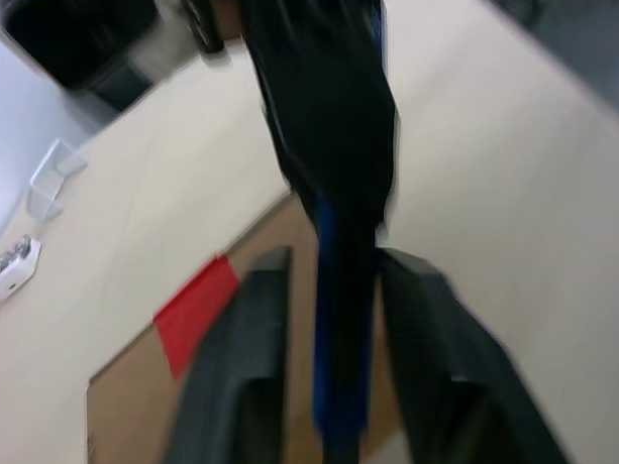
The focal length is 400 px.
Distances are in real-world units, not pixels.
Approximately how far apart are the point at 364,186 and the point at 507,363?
45 mm

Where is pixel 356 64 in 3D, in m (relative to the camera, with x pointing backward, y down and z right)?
(-0.089, -0.038, 0.011)

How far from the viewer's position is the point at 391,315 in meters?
0.086

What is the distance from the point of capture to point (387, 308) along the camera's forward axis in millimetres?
90

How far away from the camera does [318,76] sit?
87 millimetres

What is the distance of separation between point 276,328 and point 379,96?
0.186 feet

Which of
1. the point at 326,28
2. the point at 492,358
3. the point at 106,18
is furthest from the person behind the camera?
the point at 106,18

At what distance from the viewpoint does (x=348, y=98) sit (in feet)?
0.286

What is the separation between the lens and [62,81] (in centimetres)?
13.0

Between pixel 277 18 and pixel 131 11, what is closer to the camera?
pixel 277 18

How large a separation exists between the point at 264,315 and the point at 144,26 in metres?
0.114

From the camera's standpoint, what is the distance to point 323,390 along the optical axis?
100 mm

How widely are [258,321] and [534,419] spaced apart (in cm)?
4.6

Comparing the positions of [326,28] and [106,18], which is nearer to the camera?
[326,28]

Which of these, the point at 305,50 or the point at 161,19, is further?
the point at 161,19

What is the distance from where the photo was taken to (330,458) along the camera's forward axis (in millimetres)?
100

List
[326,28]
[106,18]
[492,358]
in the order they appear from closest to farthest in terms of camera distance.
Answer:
[492,358]
[326,28]
[106,18]

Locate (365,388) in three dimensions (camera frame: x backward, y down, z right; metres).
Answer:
(-0.101, 0.040, 0.014)

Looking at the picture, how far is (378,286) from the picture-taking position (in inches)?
4.31

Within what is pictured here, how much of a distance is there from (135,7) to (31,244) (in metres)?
0.621

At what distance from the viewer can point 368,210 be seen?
9.0 centimetres

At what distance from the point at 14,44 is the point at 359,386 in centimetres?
14.3

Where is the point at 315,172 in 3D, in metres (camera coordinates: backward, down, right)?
(-0.088, -0.013, 0.001)
